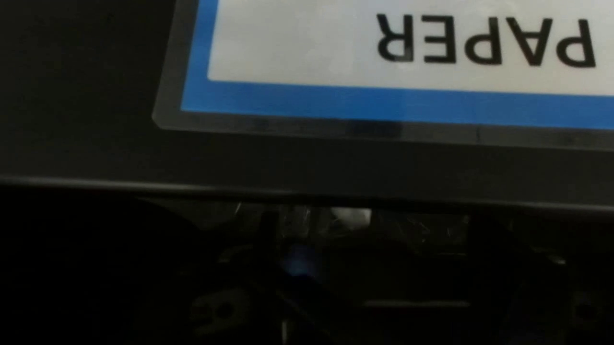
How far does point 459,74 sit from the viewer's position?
0.365ft

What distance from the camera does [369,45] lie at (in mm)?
115

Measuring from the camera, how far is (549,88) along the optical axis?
10.9 cm

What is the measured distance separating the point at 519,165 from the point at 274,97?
0.076m

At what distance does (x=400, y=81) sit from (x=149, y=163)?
0.082 m

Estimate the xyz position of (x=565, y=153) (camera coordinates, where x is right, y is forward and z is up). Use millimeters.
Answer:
(76, 104, 6)

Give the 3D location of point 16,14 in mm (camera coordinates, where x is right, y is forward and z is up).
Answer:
(-100, 121, 55)

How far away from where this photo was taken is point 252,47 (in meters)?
0.115

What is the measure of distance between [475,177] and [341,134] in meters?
0.041

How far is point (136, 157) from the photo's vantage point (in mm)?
107

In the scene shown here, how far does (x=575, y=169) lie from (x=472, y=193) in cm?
3.1

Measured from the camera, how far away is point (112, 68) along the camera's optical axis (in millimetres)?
115

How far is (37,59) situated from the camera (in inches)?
4.57

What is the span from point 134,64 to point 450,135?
103 millimetres

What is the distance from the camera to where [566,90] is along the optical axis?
10.9 centimetres

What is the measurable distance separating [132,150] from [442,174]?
9.4 centimetres

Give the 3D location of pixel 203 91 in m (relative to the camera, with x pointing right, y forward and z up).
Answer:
(-0.033, 0.112, 0.027)

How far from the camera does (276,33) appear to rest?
0.382 ft
